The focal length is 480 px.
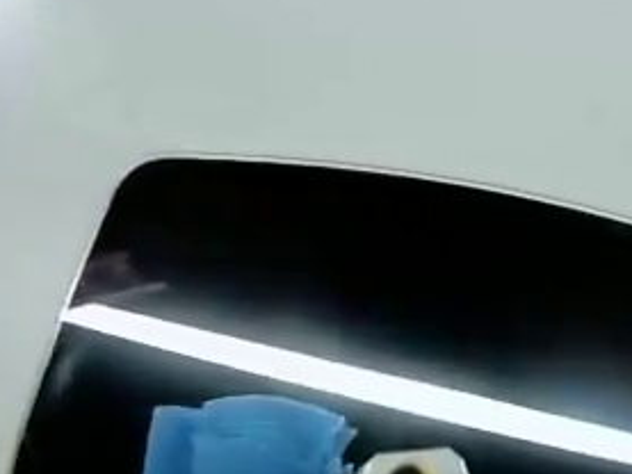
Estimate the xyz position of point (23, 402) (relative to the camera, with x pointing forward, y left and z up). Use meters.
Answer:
(0.155, 0.114, -0.062)

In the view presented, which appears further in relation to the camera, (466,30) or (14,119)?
(14,119)

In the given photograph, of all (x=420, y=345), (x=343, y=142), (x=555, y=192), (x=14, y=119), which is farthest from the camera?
(x=14, y=119)

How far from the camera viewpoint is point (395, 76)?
19.5cm

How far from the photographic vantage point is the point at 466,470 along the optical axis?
0.380 ft

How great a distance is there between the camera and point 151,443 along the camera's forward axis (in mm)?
104

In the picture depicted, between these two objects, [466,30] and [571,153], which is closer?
[571,153]

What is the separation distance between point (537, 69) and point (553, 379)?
0.132 meters

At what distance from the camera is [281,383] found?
0.449 ft

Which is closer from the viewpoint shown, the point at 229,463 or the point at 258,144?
the point at 229,463

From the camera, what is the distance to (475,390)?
12.6 cm

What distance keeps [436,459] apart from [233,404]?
0.058 metres

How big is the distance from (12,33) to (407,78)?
0.325m

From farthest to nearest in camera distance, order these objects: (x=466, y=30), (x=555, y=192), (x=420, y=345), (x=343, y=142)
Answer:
(x=466, y=30), (x=343, y=142), (x=555, y=192), (x=420, y=345)

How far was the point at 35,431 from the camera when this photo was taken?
0.142 meters

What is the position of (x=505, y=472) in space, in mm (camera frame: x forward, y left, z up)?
(113, -55, -61)

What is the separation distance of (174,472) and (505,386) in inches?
3.65

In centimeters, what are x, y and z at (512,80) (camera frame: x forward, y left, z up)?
(18.5, -8.4, 6.8)

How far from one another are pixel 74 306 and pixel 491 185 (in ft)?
0.520

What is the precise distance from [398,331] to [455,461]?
4.1 cm

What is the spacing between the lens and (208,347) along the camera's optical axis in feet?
0.481

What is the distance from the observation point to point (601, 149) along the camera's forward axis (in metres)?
0.162

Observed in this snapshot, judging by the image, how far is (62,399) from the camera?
14.6 centimetres
